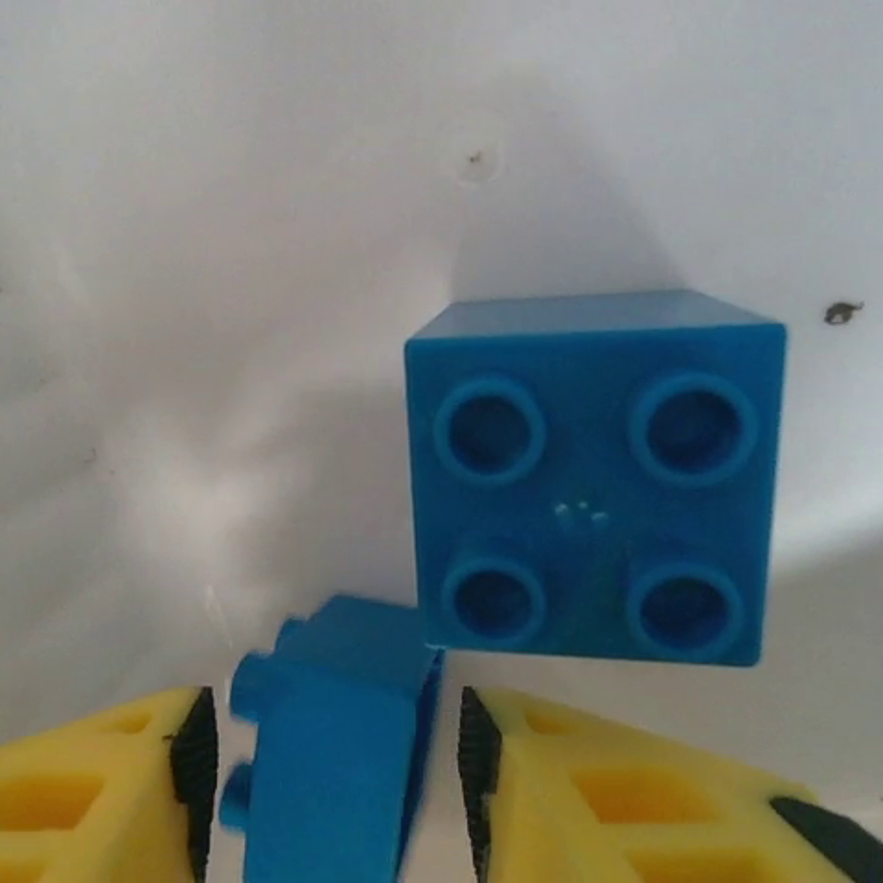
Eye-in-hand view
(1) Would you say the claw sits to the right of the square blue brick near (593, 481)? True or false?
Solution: False.
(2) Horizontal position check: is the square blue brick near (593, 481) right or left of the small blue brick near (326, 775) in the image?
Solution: right
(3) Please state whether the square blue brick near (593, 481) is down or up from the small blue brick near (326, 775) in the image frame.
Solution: up
